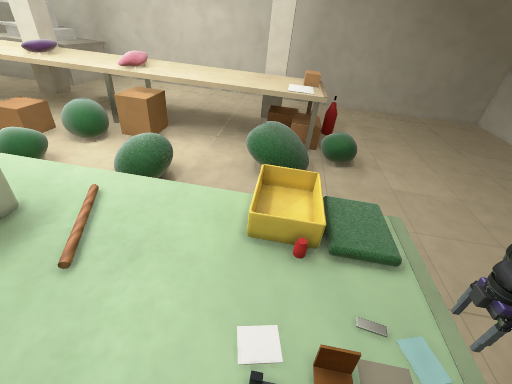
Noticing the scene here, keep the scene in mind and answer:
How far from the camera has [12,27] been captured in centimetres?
528.9

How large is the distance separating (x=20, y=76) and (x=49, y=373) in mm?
7429

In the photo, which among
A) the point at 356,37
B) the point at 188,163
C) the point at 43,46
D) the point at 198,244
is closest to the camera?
the point at 198,244

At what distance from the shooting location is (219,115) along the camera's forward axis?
187.68 inches

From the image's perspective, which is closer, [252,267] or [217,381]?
[217,381]

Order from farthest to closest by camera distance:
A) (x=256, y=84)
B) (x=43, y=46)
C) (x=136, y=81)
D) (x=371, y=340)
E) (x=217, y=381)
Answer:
(x=136, y=81)
(x=43, y=46)
(x=256, y=84)
(x=371, y=340)
(x=217, y=381)

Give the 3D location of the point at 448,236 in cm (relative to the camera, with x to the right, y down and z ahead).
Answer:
(183.7, 42.5, 243.6)

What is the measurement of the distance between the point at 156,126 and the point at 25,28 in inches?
125.07

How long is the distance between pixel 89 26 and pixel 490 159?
342.22 inches

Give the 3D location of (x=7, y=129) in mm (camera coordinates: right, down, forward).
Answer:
(-2515, -632, 2583)

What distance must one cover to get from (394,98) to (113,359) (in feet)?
22.47

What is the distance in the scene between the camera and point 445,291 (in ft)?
6.22

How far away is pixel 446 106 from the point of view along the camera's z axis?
5824 mm

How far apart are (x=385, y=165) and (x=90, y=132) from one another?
4.02 metres

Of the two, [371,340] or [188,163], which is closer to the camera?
[371,340]

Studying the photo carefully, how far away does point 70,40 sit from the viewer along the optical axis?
221.94 inches

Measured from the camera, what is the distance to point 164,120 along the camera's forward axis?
3.92 metres

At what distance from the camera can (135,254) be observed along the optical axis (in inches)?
36.37

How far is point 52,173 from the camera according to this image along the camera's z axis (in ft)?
4.26

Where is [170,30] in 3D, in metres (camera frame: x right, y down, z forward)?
(-1.951, -3.684, 5.823)

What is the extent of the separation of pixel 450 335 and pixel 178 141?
3526 millimetres

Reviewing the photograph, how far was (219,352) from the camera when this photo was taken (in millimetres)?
681

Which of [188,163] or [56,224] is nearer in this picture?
[56,224]
